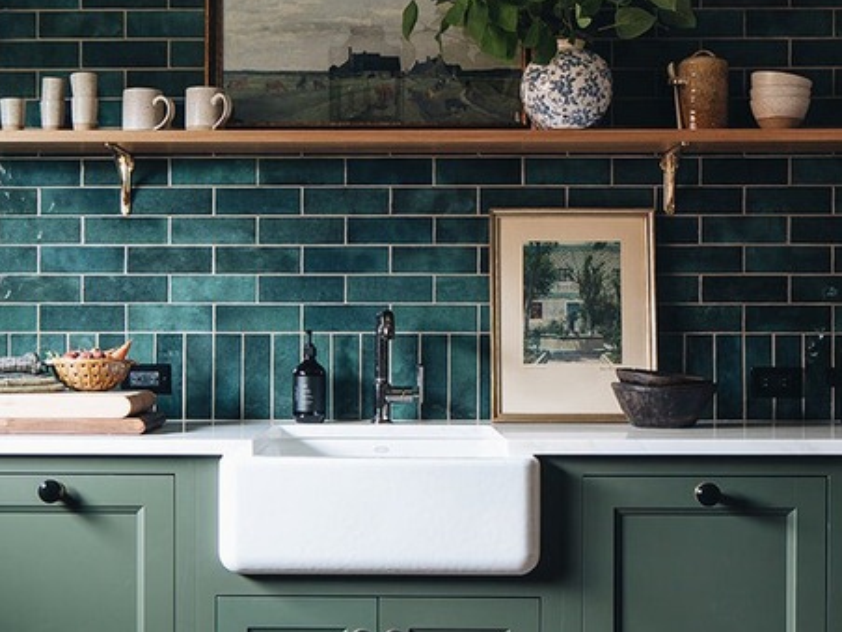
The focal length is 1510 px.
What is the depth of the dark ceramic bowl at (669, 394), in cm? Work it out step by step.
Edge pixels: (612, 390), (712, 404)
True span: about 20.8 cm
Apparent span = sqrt((712 - 612)^2 + (404 - 390)^2) = 101 px
Distance = focal length * true span / apparent span = 1510 * 20.8 / 101 = 311.0 cm
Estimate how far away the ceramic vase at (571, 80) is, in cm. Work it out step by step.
Edge pixels: (519, 85), (612, 85)
True span: about 20.1 cm
Apparent span = 612 - 519 = 93 px
Distance = focal length * true span / apparent span = 1510 * 20.1 / 93 = 326.4 cm
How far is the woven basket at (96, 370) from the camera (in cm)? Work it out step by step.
Edge pixels: (54, 371), (131, 366)
True span: about 16.3 cm
Apparent span = sqrt((131 - 54)^2 + (371 - 366)^2) = 77 px
Distance = focal length * true span / apparent span = 1510 * 16.3 / 77 = 319.6 cm
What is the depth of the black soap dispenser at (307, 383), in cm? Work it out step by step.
Edge pixels: (308, 332), (308, 423)
True span: about 20.6 cm
Apparent span = 423 - 332 = 91 px
Distance = focal length * true span / apparent span = 1510 * 20.6 / 91 = 341.8 cm
